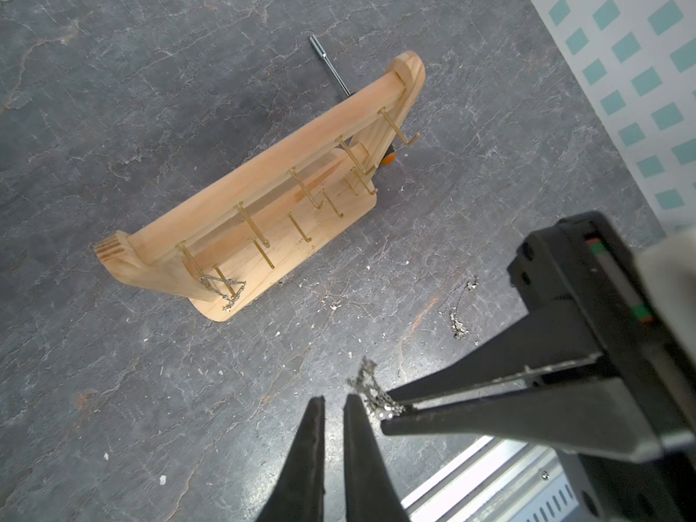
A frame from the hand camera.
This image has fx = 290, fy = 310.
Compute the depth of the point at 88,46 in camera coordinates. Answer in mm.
~330 mm.
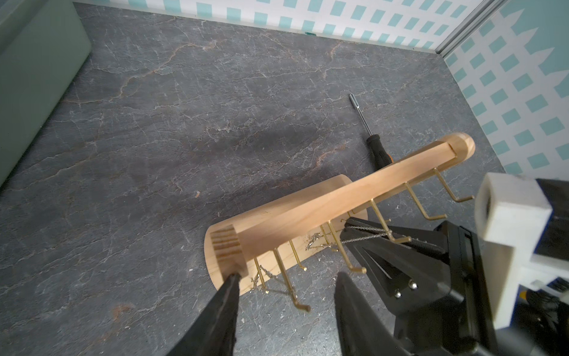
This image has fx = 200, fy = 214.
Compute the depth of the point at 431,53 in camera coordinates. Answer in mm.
~612 mm.
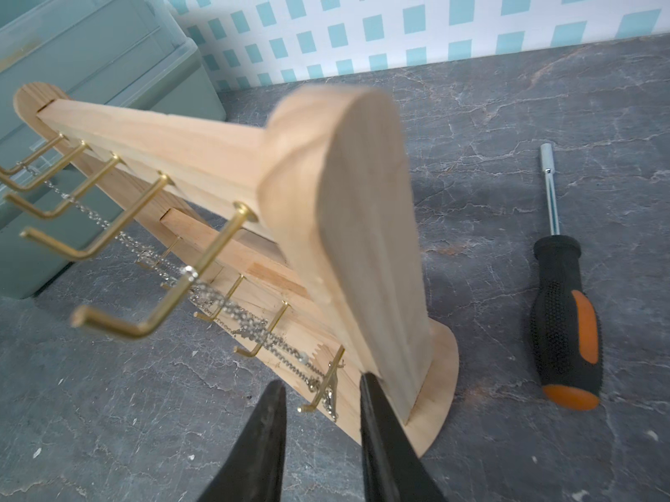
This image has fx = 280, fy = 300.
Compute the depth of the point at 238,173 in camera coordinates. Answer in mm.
~65 mm.
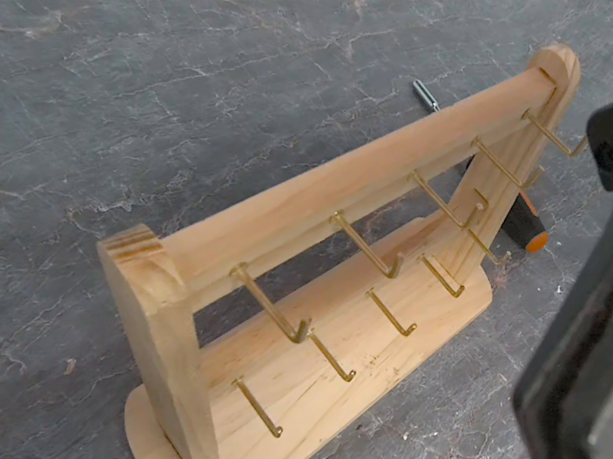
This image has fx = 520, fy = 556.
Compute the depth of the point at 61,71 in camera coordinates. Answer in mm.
~463 mm.
